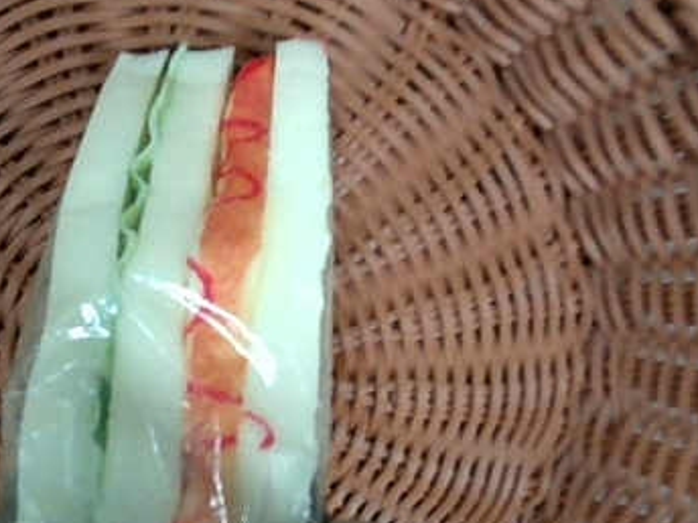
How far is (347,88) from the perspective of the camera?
0.613 ft

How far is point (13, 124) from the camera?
0.605ft

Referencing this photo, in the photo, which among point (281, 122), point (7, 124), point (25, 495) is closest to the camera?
point (25, 495)

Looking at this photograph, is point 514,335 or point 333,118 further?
point 514,335

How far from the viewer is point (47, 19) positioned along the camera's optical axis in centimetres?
18.1

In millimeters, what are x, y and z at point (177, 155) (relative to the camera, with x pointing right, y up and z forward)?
(-31, 19, 139)

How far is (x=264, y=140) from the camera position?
14.2 centimetres

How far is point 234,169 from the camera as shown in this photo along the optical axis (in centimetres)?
13.8

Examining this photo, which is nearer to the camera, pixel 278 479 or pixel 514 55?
pixel 278 479

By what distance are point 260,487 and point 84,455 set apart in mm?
28

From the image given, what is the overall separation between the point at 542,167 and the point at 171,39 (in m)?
0.095

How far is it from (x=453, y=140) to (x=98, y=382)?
0.352ft

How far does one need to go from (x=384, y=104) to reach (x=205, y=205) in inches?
2.74

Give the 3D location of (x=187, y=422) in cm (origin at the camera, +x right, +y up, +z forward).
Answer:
(-2.5, -2.5, 12.0)

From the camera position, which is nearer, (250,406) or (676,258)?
(250,406)

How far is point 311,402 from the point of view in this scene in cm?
12.5

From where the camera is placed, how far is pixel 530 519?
0.220m

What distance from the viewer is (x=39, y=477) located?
11.6cm

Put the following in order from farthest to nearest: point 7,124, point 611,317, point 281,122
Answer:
point 611,317, point 7,124, point 281,122

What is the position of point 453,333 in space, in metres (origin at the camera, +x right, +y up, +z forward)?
(0.026, -0.018, 0.206)

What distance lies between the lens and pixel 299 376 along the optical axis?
125 mm

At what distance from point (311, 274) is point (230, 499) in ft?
0.125
